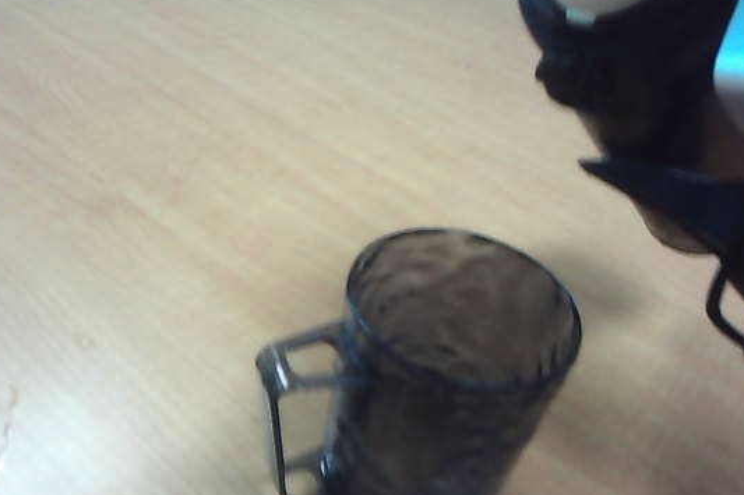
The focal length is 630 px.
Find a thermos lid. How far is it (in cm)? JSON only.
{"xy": [634, 49], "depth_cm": 16.3}
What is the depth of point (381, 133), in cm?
48.7
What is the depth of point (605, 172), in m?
0.237
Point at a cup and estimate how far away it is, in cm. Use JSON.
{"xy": [451, 385], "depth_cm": 17.6}
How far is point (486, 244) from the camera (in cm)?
22.6
